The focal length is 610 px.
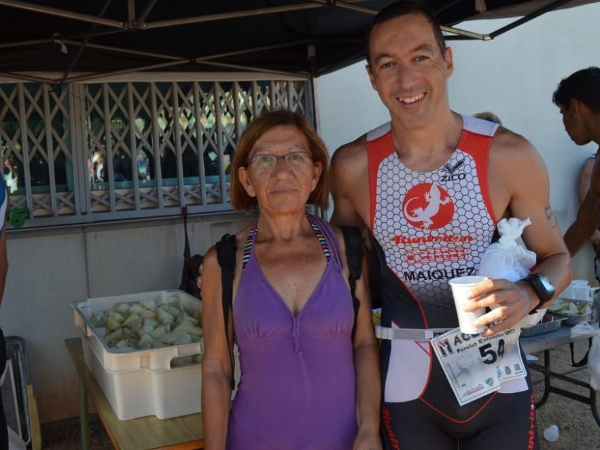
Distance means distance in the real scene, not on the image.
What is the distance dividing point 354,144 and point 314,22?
2079 millimetres

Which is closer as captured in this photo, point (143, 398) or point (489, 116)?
point (143, 398)

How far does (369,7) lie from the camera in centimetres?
360

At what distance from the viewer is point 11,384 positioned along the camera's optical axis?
436cm

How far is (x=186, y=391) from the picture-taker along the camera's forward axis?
2.37 m

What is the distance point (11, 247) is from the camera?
4.77 meters

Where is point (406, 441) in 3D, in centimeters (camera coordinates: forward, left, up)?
(185, -32, -65)

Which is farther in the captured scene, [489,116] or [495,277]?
[489,116]

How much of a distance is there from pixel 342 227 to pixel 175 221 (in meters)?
3.52

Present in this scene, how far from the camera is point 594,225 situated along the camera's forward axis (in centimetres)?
370

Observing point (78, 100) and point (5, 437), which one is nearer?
point (5, 437)

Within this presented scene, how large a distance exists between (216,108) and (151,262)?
58.5 inches

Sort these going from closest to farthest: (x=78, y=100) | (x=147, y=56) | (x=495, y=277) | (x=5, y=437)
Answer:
1. (x=495, y=277)
2. (x=5, y=437)
3. (x=147, y=56)
4. (x=78, y=100)

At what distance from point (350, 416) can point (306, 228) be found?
63 centimetres

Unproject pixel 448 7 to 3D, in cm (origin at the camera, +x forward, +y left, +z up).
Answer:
(348, -84, 123)

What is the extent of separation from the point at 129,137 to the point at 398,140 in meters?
3.76

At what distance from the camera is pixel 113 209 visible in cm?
514

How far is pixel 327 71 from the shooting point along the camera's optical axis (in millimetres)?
4785

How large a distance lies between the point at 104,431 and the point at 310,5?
361cm

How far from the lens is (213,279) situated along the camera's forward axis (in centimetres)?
196

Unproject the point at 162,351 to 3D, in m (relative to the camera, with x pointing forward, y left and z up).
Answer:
(2.30, 0.52, -0.48)

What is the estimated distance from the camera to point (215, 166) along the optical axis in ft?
18.4

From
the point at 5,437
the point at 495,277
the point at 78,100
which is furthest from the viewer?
the point at 78,100
